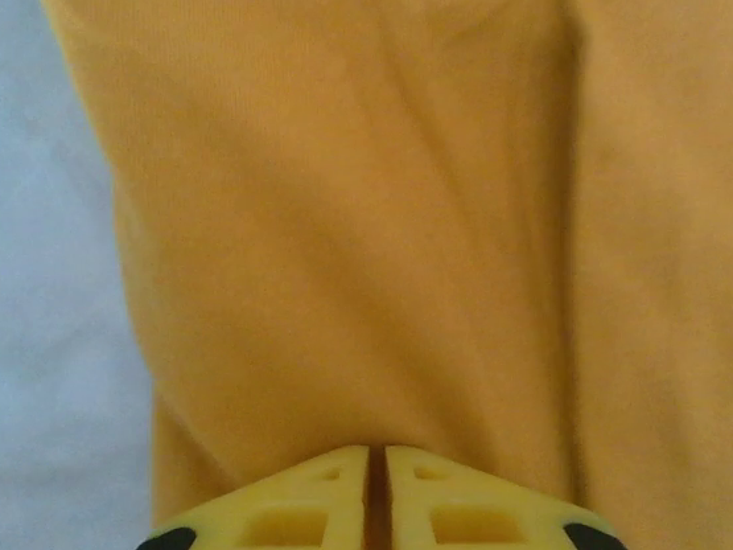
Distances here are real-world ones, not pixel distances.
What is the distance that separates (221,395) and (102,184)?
4.4cm

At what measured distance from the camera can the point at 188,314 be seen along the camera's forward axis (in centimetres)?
9.4

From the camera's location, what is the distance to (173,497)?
0.305 feet

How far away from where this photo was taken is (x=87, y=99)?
95mm

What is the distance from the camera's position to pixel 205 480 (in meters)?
0.094

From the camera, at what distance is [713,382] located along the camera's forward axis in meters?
0.103

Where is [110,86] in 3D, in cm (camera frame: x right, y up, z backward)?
(-4.7, 3.5, -9.5)

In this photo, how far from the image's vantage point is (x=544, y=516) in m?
0.065

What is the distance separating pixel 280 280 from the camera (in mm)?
94

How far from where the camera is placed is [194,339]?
9.4 centimetres

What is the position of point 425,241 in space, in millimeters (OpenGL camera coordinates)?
(11, 6, -97)

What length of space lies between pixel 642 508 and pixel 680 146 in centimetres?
7.3

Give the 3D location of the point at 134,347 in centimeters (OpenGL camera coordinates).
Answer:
(-4.3, -1.3, -9.5)

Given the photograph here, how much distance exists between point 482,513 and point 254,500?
3.1 centimetres

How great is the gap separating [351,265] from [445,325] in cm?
2.1

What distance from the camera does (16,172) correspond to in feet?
0.311

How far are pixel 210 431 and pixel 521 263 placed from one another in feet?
0.218
